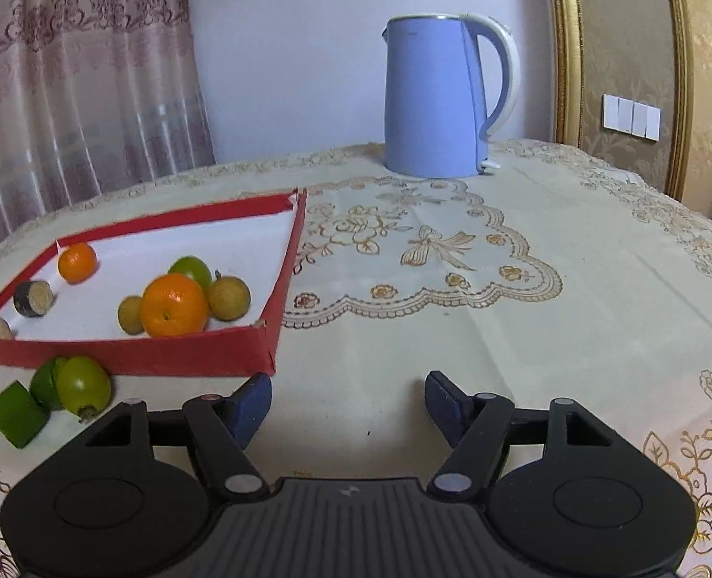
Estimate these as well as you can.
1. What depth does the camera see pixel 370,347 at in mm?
around 193 millimetres
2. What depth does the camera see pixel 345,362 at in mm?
around 184 millimetres
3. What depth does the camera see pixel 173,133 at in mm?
around 1121 millimetres
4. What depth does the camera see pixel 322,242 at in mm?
around 302 millimetres
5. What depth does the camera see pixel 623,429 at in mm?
around 124 millimetres
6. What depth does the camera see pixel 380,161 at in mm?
around 522 millimetres
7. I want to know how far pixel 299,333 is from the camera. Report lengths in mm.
around 207 millimetres
